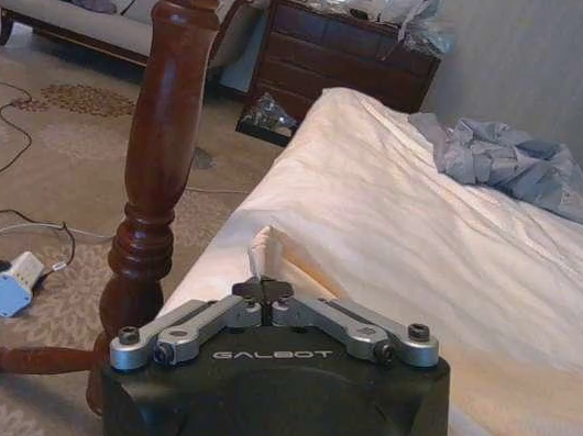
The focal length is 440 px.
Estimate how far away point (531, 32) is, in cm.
298.9
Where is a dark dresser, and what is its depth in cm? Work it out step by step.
Location: (314, 52)
Endpoints: (258, 54), (424, 97)
Apparent size = √((424 - 258)² + (97 - 54)²) = 171 px
Physical size ≈ 114.0 cm
Distance = focal length · physical size / apparent size = 440 · 114.0 / 171 = 293.3 cm
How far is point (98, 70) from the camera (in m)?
3.333
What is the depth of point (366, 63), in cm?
286.1
